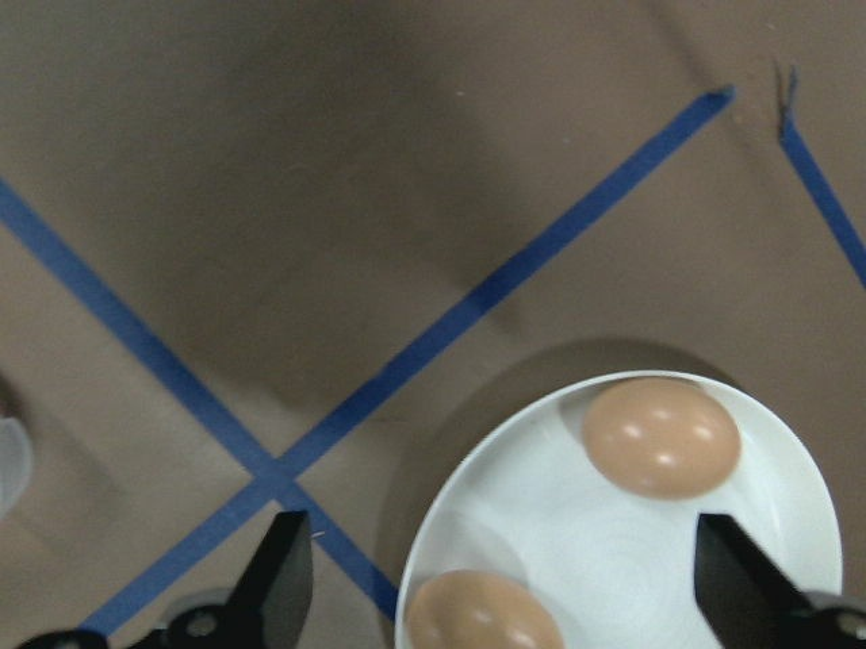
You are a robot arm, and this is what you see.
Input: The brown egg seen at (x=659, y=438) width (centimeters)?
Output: Around 5.6 centimeters across.
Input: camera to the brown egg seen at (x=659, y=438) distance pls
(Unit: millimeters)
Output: 217 millimeters, roughly.
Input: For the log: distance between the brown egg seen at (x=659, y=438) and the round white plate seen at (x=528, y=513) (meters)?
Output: About 0.058 meters.
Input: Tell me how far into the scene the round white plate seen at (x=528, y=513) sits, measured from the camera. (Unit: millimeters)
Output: It's roughly 241 millimeters from the lens.
